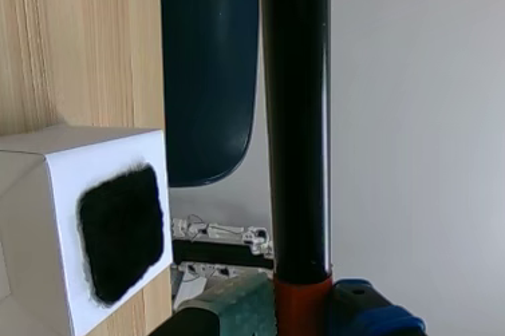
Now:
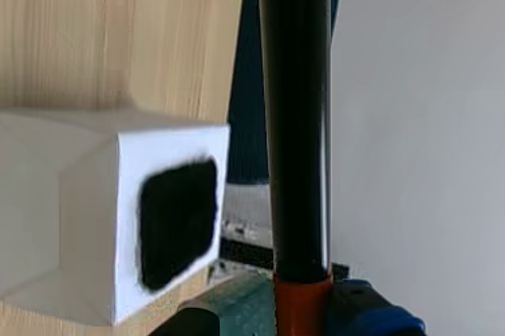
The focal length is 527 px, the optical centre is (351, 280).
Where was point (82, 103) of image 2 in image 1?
[8, 127]
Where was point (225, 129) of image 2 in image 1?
[159, 134]
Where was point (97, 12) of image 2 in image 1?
[7, 33]
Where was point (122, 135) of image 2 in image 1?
[50, 155]
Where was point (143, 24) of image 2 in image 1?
[60, 38]
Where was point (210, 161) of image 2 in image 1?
[148, 168]
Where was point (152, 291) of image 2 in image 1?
[107, 304]
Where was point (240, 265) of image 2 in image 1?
[209, 266]
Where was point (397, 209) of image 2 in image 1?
[356, 187]
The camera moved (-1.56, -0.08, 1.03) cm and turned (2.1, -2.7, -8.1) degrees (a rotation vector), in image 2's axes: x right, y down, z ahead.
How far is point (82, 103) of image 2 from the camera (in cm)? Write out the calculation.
Match in image 1: (8, 127)
Lens distortion: too large to triangulate
Depth ≈ 34.7 cm
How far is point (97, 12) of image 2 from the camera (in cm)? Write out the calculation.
Match in image 1: (7, 33)
Lens distortion: too large to triangulate
Depth ≈ 33.9 cm
